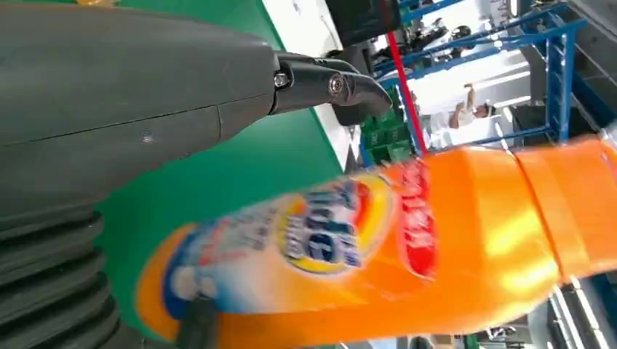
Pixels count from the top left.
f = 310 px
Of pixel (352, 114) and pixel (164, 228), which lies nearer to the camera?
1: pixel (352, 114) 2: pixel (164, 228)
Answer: 2
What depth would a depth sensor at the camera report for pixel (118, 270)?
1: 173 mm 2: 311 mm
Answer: 2
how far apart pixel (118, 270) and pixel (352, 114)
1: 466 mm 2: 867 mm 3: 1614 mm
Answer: 2
